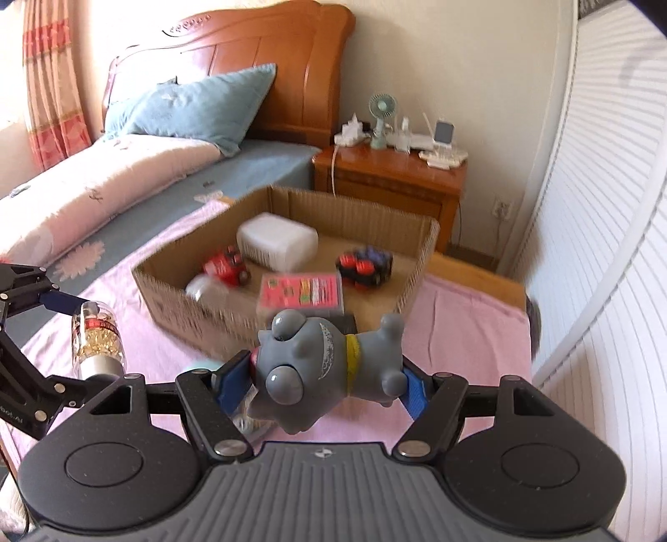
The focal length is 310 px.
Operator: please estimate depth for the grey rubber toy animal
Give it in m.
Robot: Roughly 0.114 metres
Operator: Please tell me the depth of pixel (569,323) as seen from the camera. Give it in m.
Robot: Roughly 0.537 metres
